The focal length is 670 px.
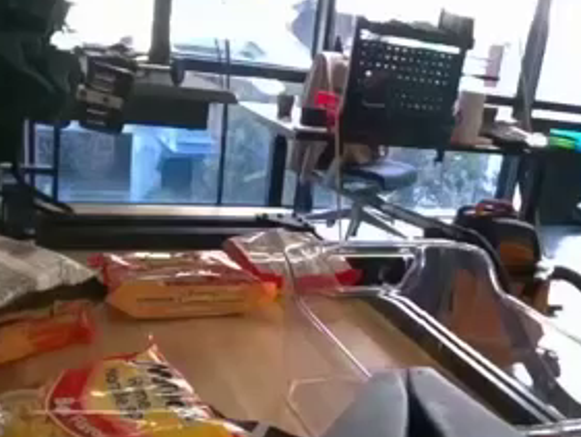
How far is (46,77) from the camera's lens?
530 millimetres

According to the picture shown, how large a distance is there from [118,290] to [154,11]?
3.287 ft

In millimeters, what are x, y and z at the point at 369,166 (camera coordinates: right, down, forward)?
(422, -265, 3538)

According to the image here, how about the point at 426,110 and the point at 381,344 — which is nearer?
the point at 381,344

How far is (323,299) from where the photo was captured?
67.2cm

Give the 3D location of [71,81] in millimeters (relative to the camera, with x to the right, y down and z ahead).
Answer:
(-171, -106, 556)

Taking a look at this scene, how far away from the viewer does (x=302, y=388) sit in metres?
0.494

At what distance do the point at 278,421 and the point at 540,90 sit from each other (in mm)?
4580

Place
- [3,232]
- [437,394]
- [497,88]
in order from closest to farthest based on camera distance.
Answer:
1. [437,394]
2. [3,232]
3. [497,88]

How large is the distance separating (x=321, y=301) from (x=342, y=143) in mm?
2083

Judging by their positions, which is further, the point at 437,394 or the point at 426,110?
the point at 426,110

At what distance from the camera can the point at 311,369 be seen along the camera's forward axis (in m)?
0.525

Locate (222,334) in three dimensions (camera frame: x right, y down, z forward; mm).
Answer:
(-56, 99, 566)

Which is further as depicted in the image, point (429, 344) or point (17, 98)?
point (429, 344)

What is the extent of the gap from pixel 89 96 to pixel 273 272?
0.753ft

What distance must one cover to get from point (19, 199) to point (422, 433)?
724mm

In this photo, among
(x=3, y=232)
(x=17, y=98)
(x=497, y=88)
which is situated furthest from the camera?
(x=497, y=88)

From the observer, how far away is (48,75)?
0.530m

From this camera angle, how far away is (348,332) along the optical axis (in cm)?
60.0

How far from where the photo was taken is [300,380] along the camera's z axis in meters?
0.504

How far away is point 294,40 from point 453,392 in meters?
3.983

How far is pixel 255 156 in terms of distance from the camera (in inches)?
144.75

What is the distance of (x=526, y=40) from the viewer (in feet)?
14.535
